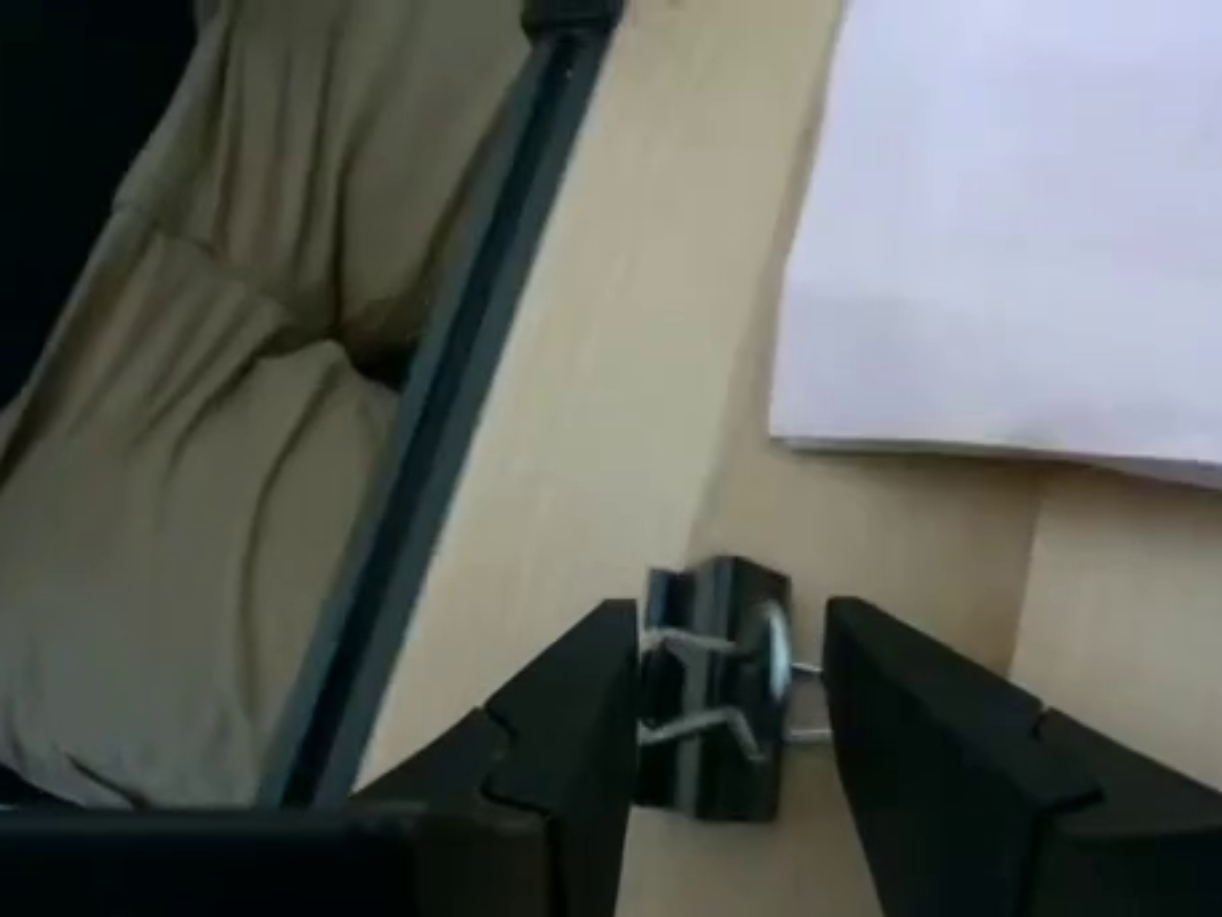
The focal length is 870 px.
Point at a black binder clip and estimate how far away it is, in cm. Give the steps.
Position in the image: (723, 669)
Edges: (729, 818), (739, 559)
Size in pixels = √((739 − 729)² + (818 − 559)²) = 259 px
Physical size ≈ 3.5 cm
Distance = focal length × physical size / size in pixels = 870 × 3.5 / 259 = 11.8 cm
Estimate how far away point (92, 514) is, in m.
0.423
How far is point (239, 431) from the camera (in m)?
0.437
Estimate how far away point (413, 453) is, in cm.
16.0
